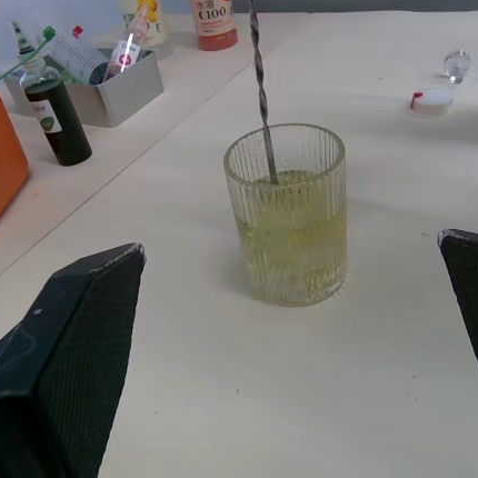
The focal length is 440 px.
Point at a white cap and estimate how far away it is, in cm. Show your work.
Pixel: (434, 100)
Edges: (411, 101), (452, 101)
Size in the image = 452 - 411 = 41 px
Real size ≈ 3.9 cm
Depth = focal length * real size / size in the image = 440 * 3.9 / 41 = 41.9 cm
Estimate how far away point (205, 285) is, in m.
0.302
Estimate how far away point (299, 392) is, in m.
0.230
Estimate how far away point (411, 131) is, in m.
0.414
